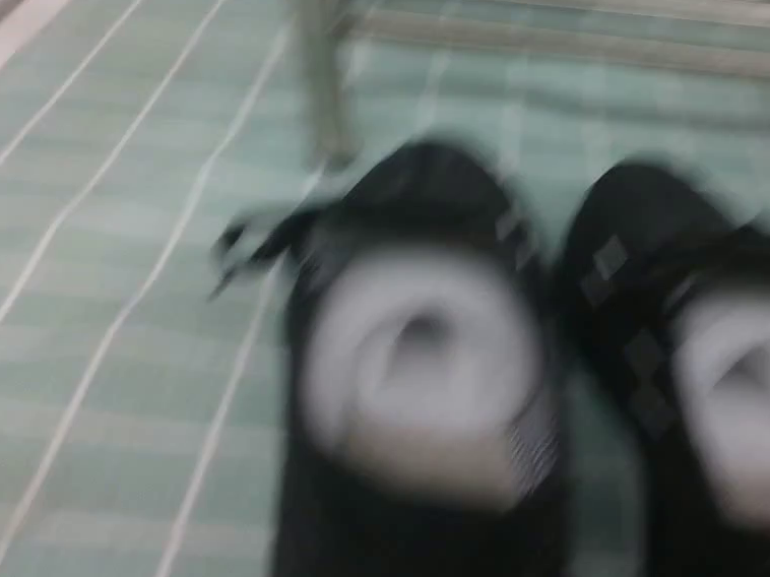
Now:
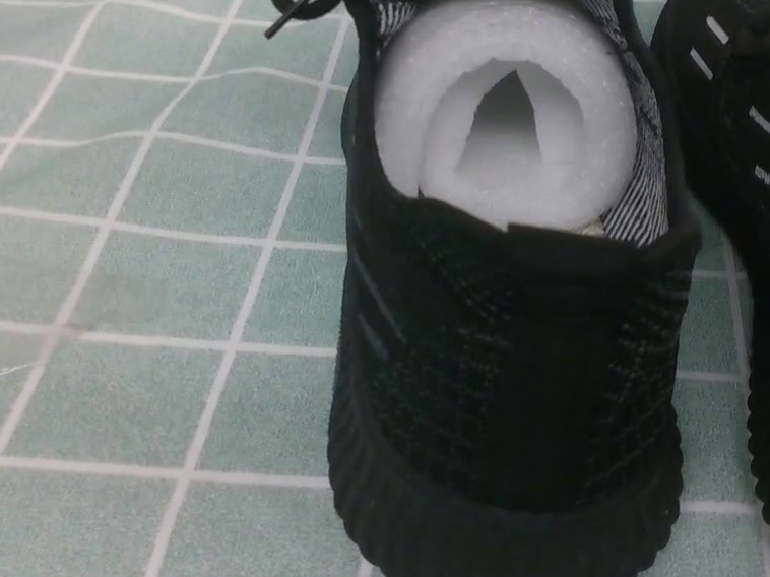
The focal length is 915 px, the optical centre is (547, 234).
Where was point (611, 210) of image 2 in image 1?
[511, 428]
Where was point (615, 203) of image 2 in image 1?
[515, 422]
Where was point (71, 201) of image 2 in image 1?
[23, 417]
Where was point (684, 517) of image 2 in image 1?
out of view
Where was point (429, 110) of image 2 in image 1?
[355, 348]
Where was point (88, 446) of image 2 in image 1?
out of view
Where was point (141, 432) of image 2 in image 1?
out of view
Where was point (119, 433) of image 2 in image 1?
out of view
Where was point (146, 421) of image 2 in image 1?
out of view
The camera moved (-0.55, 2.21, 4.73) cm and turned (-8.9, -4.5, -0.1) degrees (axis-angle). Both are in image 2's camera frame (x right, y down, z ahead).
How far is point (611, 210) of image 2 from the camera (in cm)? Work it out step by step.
Match in image 1: (511, 428)
Lens distortion: small
Corrected for the turn = (511, 428) rotated by (8.9, 4.5, 0.1) degrees = (583, 283)
Parallax in y = 283 - 210 = 73 px
Pixels from centre = 283 - 234 = 49 px
Depth = (focal length * move down - pixels from centre * move ahead) / parallax = (915 * 2.21 - 49 * 4.73) / 73 = (2022.15 - 231.77) / 73 = 1790.38 / 73 = 24.5 cm
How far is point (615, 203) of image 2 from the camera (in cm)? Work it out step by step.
Match in image 1: (515, 422)
Lens distortion: small
Corrected for the turn = (515, 422) rotated by (8.9, 4.5, 0.1) degrees = (587, 277)
Parallax in y = 277 - 203 = 74 px
Pixels from centre = 277 - 234 = 43 px
Depth = (focal length * move down - pixels from centre * move ahead) / parallax = (915 * 2.21 - 43 * 4.73) / 74 = (2022.15 - 203.39) / 74 = 1818.76 / 74 = 24.6 cm
